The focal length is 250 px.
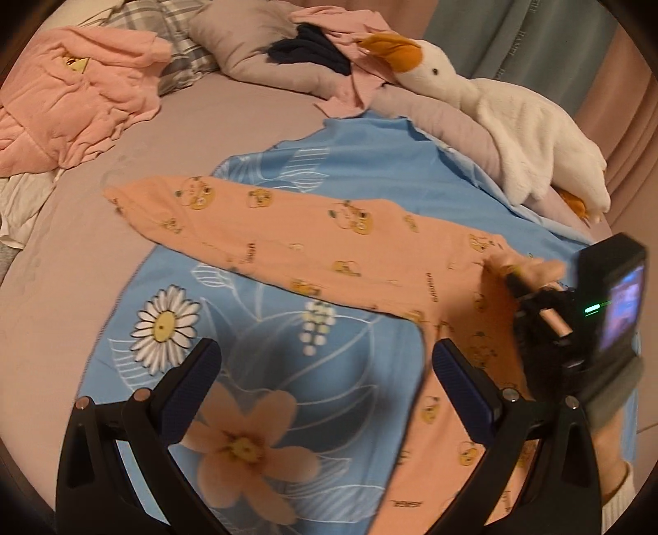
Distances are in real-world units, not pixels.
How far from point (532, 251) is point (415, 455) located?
15.31 inches

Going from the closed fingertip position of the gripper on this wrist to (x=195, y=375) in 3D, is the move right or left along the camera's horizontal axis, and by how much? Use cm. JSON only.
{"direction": "left", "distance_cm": 5.2}

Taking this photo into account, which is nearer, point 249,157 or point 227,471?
point 227,471

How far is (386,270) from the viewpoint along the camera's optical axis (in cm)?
23.8

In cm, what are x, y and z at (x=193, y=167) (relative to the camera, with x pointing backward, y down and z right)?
(-26.2, -12.6, -16.7)

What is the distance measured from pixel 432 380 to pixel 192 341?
7.65 inches

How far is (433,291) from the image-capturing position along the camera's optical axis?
0.238 metres

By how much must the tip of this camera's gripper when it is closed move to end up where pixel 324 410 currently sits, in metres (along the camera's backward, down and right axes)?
(-0.032, 0.066, -0.004)

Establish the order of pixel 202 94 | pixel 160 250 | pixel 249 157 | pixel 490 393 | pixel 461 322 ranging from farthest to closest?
pixel 202 94 → pixel 249 157 → pixel 461 322 → pixel 160 250 → pixel 490 393

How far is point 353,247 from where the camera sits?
0.245 metres

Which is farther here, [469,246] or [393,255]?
[469,246]

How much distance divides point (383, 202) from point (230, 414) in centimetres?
26.1

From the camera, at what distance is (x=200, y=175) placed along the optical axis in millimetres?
254

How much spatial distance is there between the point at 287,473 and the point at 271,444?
0.080 feet

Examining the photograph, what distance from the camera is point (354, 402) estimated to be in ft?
0.557

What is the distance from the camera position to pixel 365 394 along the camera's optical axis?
0.574 feet

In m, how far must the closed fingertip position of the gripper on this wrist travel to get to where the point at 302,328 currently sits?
0.067

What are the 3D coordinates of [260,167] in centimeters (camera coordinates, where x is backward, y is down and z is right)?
(-26.5, -11.7, -8.0)

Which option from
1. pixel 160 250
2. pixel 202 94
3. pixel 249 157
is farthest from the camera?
pixel 202 94

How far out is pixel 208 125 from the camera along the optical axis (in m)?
0.316

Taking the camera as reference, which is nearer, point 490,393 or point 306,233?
point 490,393

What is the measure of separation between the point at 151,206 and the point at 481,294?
0.381m

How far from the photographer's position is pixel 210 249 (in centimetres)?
20.6

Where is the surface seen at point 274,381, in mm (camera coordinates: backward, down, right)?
(-166, 80, -40)

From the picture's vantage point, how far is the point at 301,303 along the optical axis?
205 millimetres

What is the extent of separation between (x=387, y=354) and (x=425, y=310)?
0.058 metres

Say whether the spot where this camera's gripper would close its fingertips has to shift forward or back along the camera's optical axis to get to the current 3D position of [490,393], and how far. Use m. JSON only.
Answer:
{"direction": "back", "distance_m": 0.064}
